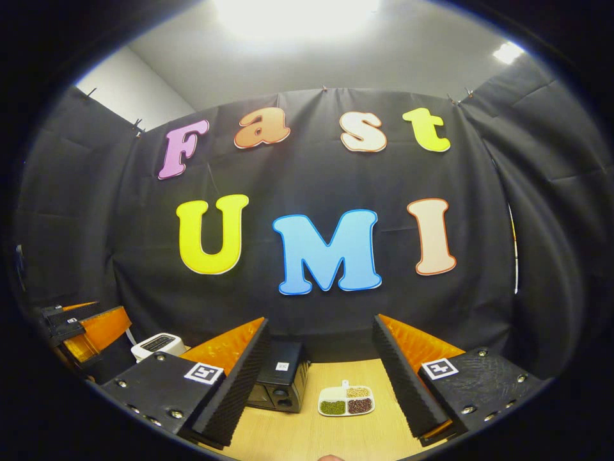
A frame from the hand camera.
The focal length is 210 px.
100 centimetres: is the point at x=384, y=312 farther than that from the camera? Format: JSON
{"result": false}
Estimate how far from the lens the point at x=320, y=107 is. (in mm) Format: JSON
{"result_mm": 710}
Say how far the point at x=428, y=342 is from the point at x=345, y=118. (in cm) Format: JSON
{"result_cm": 83.6}
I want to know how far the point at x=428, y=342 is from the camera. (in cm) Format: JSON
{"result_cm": 8.7}
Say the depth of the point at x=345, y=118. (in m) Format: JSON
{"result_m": 0.685}
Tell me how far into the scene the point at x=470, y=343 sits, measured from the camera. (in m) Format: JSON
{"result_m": 0.502}
